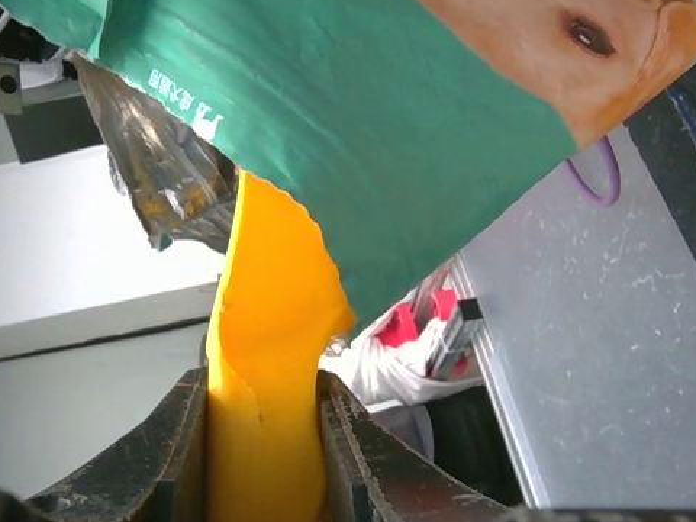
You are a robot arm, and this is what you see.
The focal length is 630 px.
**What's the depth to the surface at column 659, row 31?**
0.166m.

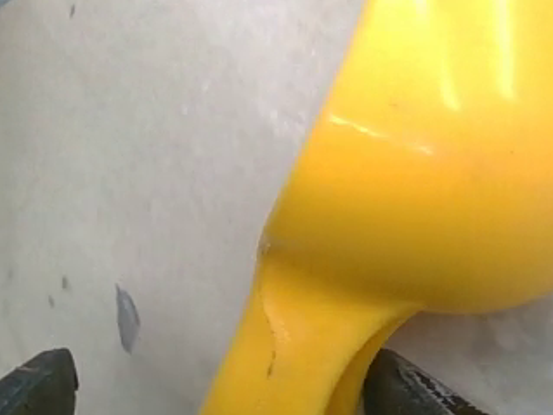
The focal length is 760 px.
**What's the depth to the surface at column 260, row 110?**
0.172m.

